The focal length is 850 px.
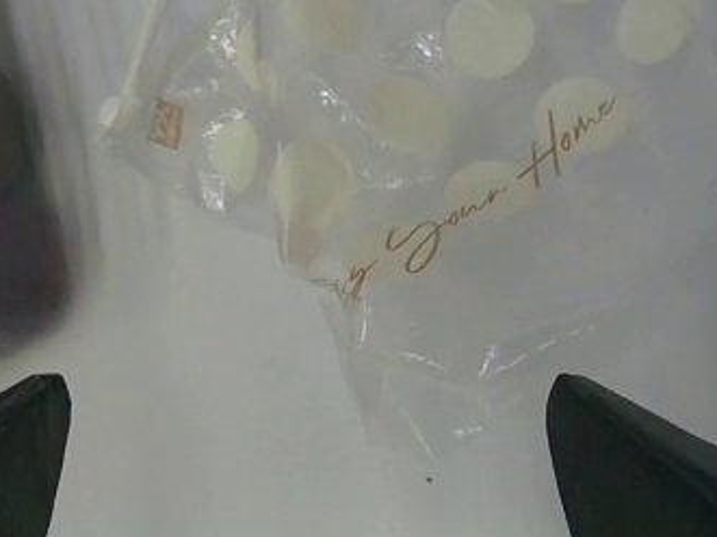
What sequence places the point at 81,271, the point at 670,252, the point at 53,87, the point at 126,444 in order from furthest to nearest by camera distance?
1. the point at 53,87
2. the point at 81,271
3. the point at 126,444
4. the point at 670,252

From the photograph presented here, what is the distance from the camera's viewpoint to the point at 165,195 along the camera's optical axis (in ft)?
1.39

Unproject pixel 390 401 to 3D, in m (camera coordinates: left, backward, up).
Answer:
(-0.013, -0.355, -0.056)

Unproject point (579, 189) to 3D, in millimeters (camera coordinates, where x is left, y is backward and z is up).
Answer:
(-86, -339, 31)

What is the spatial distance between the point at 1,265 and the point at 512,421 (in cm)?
24.3

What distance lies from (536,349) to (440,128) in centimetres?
9.3

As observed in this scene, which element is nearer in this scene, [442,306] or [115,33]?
[442,306]

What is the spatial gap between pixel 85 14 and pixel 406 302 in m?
0.27

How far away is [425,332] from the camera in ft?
1.15

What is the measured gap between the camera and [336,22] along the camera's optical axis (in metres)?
0.33

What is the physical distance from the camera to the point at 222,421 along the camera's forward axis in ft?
1.26

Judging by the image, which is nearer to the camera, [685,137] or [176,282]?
[685,137]

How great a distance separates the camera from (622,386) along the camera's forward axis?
319 millimetres

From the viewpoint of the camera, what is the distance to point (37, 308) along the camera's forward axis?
1.376ft

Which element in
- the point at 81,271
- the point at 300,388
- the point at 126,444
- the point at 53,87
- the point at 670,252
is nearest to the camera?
the point at 670,252

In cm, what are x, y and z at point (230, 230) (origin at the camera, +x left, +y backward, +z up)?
(6.1, -40.4, 1.8)

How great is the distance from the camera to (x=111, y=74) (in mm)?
456

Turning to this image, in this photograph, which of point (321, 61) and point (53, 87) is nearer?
point (321, 61)

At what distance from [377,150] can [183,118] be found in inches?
3.65

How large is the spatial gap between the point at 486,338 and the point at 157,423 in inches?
6.45

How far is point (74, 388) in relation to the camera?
422 mm

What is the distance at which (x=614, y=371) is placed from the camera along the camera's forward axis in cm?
32.2

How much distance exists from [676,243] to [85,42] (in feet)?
1.08
